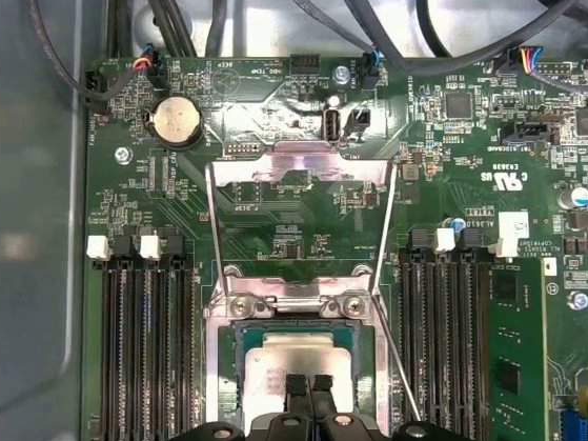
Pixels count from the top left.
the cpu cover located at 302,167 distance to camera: 18 cm
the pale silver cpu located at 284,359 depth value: 16 cm
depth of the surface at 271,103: 18 cm
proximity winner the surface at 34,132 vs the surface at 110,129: the surface at 34,132
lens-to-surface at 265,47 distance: 20 cm
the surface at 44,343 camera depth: 15 cm
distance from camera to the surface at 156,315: 17 cm
